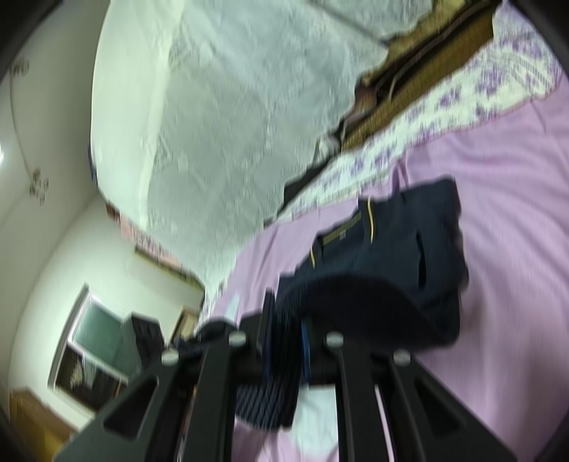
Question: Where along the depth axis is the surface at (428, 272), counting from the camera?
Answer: 17.9 cm

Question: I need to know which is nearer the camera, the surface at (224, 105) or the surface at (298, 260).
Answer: the surface at (298, 260)

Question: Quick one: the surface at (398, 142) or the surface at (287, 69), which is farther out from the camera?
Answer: the surface at (287, 69)

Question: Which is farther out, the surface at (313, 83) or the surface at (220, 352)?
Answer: the surface at (313, 83)

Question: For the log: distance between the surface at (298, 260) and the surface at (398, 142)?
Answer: 30.5 cm

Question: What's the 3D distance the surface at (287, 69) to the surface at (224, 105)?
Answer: 23.7 cm

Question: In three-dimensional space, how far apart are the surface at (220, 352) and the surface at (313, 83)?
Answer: 55.0 cm

